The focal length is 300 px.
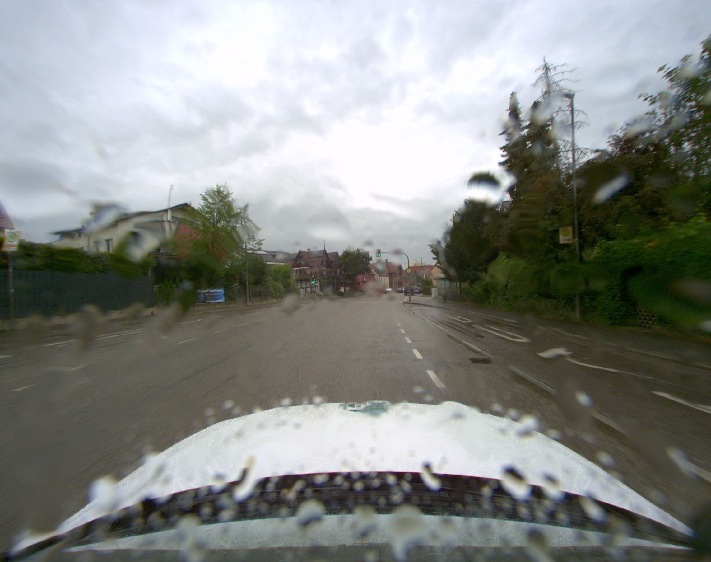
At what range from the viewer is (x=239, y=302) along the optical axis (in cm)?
2447

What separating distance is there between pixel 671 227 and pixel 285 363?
38.3 feet

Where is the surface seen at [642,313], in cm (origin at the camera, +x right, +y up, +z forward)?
(841, -94, 873)

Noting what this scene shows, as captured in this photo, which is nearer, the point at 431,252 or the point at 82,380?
the point at 82,380

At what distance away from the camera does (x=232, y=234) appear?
25.0 metres

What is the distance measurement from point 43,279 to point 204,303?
962 cm

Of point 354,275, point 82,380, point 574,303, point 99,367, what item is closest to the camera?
point 82,380

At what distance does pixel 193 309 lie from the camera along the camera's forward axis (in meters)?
19.7

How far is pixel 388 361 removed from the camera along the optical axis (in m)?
6.52

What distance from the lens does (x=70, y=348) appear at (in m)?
7.94

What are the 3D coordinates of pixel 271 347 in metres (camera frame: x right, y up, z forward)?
(-2.29, -1.79, 8.20)

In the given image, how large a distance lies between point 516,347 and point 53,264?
16274mm

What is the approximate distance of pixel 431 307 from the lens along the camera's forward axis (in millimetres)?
24555

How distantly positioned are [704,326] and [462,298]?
21022 millimetres

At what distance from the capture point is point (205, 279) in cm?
2288

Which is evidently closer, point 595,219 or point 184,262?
point 595,219

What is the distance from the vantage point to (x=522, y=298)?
1491 cm

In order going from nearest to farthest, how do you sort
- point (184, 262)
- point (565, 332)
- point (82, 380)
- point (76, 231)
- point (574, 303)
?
1. point (82, 380)
2. point (565, 332)
3. point (574, 303)
4. point (184, 262)
5. point (76, 231)

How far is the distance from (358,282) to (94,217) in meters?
55.3

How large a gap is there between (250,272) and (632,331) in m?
28.3

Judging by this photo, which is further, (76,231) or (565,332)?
(76,231)

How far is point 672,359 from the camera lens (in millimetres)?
5602

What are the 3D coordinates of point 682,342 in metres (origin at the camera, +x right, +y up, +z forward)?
(7.21, -1.35, 6.55)
